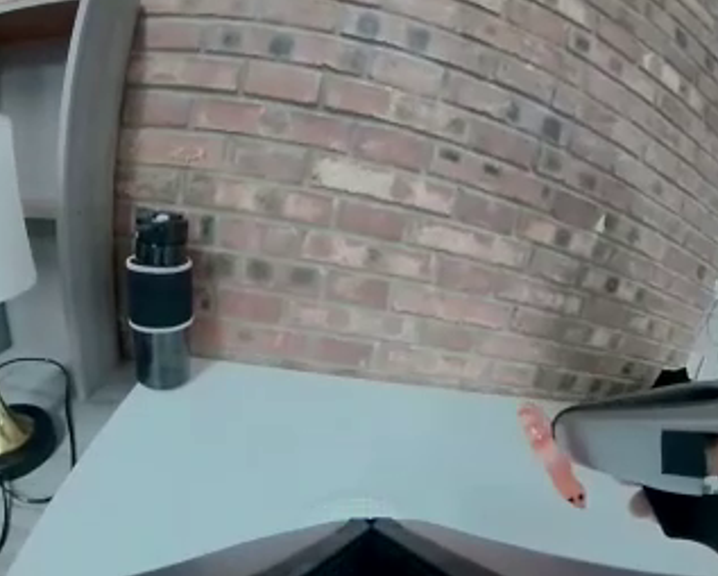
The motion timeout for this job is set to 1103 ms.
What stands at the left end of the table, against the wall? A black bottle
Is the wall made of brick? Yes, the wall behind the table is brick.
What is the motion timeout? The motion timeout is 1103 ms.
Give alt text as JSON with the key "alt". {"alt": "Wrist camera view of a white table against a brick wall, with a dark bottle and a lamp on the left and a gripper on the right"}
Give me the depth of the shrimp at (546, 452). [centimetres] 13.6 cm
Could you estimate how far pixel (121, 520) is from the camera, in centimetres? 24.2 cm
